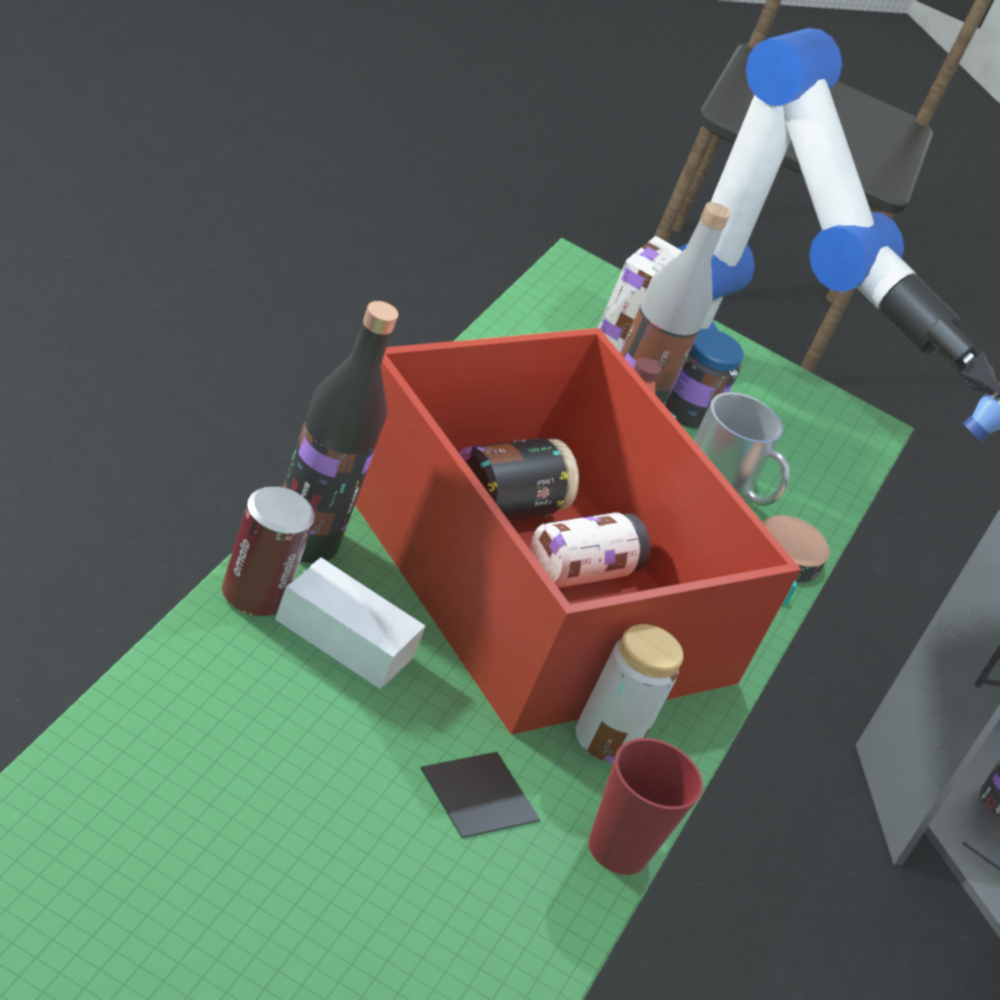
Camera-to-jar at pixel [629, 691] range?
203 cm

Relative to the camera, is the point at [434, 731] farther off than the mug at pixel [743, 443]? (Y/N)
N

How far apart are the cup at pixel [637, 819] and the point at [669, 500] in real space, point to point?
47 cm

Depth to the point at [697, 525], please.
226 cm

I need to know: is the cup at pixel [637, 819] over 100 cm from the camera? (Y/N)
Y

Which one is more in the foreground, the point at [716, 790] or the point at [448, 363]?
The point at [448, 363]

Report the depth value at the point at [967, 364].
240 cm

